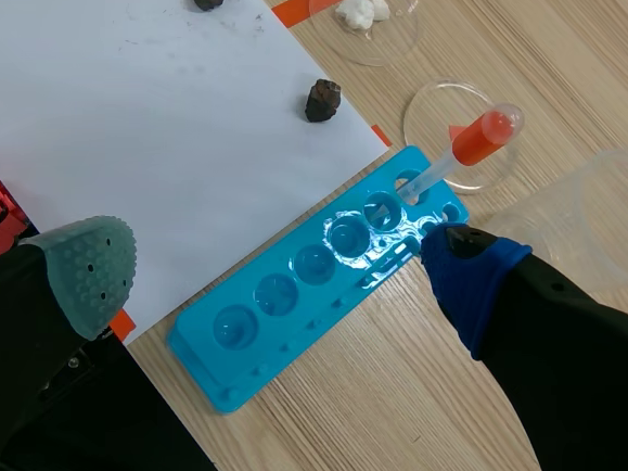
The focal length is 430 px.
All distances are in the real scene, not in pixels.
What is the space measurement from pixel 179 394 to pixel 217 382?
40 mm

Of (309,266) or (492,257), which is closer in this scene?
(492,257)

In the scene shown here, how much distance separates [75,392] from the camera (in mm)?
236

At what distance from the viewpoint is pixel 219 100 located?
28.5 cm

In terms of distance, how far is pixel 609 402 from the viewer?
2.59 inches

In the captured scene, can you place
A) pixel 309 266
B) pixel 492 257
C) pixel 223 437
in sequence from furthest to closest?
pixel 223 437 > pixel 309 266 > pixel 492 257

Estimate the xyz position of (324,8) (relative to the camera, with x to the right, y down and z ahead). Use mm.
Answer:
(8, -176, 323)

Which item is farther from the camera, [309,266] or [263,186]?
[263,186]

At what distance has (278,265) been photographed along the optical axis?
0.21 meters

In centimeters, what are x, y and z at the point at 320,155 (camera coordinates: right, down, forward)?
(0.5, -5.5, 29.3)

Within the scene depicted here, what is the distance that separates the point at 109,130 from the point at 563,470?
0.908 ft

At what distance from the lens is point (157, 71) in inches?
11.02

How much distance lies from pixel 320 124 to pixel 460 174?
4.39 inches

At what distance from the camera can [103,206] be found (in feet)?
0.83

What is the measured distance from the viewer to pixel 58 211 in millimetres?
245

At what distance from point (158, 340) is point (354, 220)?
13.0 centimetres

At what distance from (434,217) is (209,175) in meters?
0.14

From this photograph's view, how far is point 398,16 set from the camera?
13.34 inches

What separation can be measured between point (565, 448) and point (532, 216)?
28.0 cm

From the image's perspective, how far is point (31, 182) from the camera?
246mm

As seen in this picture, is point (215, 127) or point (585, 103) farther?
point (585, 103)

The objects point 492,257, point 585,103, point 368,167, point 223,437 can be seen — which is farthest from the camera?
point 585,103

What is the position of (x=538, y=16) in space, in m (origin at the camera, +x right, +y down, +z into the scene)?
(0.207, -0.201, 0.378)
